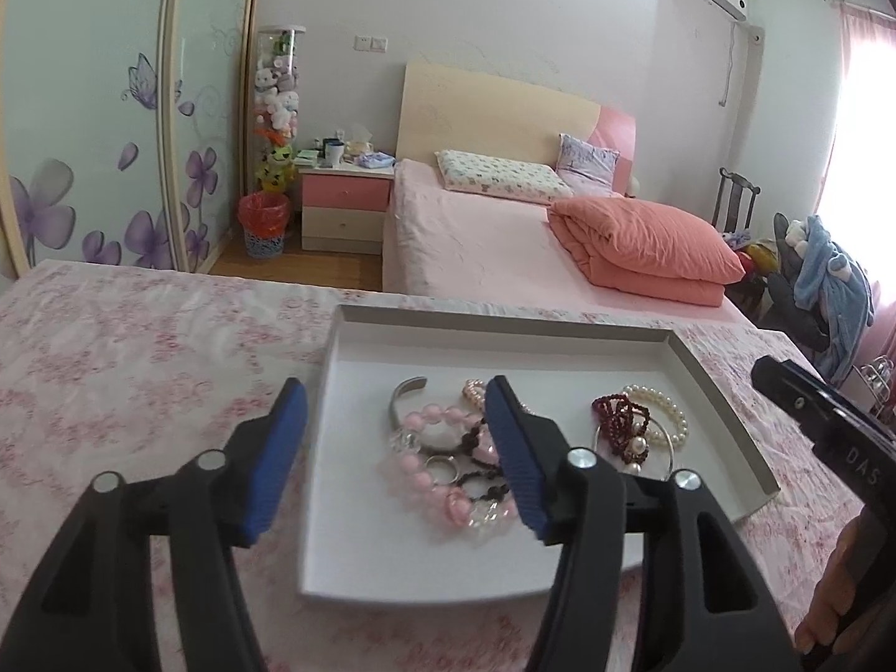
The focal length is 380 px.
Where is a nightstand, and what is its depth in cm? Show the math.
Position in the image: (344, 201)
Endpoints: (341, 251), (347, 163)
Span in pixels = √((347 - 341)² + (251 - 163)²) = 88 px
True span ≈ 45.8 cm
Distance = focal length × true span / span in pixels = 380 × 45.8 / 88 = 197.8 cm
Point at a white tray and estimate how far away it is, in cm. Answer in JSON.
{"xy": [369, 547], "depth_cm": 16.2}
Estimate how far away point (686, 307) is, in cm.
107.5
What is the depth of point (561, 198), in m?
1.704
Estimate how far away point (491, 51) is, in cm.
177.6
